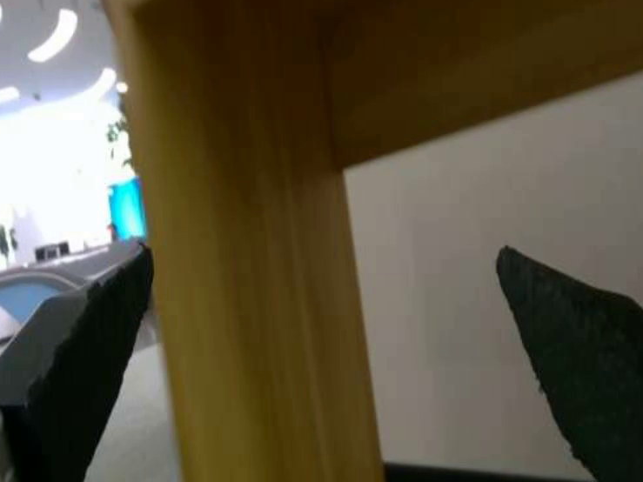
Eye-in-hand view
Q1. Depth order question: does the surface at (375, 264) come after the surface at (207, 241) going away from the camera?
A1. Yes

Q2. Depth order question: does the surface at (304, 203) come after the surface at (393, 353) going away from the camera?
A2. No

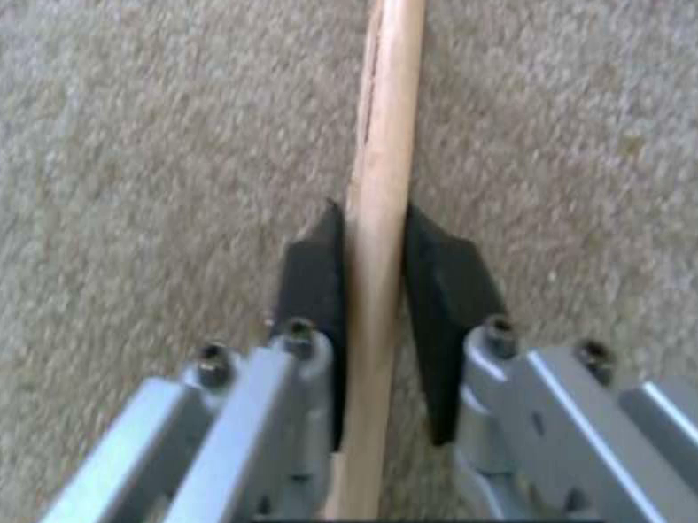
Q3. Depth order question: does the surface at (472, 219) come after the surface at (476, 440) going away from the camera?
A3. Yes

